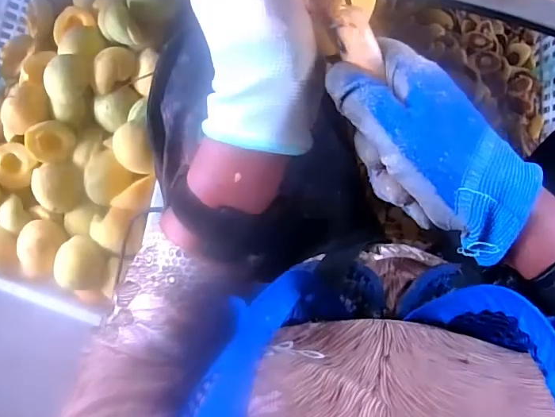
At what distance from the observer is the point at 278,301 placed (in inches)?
9.16

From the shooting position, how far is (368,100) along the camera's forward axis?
24.4 cm

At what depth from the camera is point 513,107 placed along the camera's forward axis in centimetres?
57.3

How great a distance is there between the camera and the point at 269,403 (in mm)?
215

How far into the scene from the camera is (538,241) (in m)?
0.23

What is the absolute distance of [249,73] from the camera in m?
0.24
